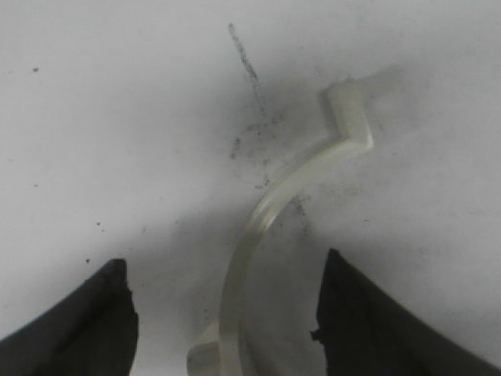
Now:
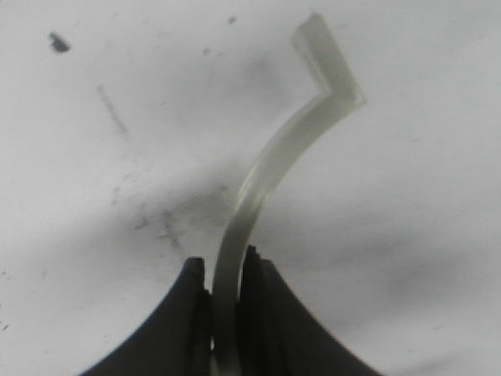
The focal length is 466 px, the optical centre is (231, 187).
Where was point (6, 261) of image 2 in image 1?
[103, 207]
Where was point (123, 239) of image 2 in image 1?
[240, 196]
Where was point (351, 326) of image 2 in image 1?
out of view
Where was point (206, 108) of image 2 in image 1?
[360, 51]
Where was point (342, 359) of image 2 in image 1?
on the gripper
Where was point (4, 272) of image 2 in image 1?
[98, 220]
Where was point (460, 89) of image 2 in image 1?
out of view
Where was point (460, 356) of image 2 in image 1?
out of view
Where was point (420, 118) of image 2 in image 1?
out of view
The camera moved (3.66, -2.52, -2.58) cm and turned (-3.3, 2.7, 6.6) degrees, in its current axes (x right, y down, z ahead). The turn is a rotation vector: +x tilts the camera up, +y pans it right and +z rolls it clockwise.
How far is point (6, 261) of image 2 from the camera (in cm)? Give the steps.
In image 1: (103, 207)
Lens distortion: small
With the camera's turn undone = (103, 207) rotated by (3.3, -2.7, -6.6) degrees = (81, 196)
Shift in x = 81 − 6 = 75 px
Pixels from centre = 81 − 231 = -150 px
Depth = (focal length × move right − pixels from centre × move ahead) ÷ shift = (466 × 3.66 − (-150) × (-2.58)) ÷ 75 = (1705.56 − 387) ÷ 75 = 1318.56 ÷ 75 = 17.6 cm
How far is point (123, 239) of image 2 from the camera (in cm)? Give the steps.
In image 1: (240, 196)
Lens distortion: small
With the camera's turn undone = (240, 196) rotated by (3.3, -2.7, -6.6) degrees = (218, 169)
Shift in x = 218 − 123 = 95 px
Pixels from centre = 218 − 231 = -13 px
Depth = (focal length × move right − pixels from centre × move ahead) ÷ shift = (466 × 3.66 − (-13) × (-2.58)) ÷ 95 = (1705.56 − 33.54) ÷ 95 = 1672.02 ÷ 95 = 17.6 cm
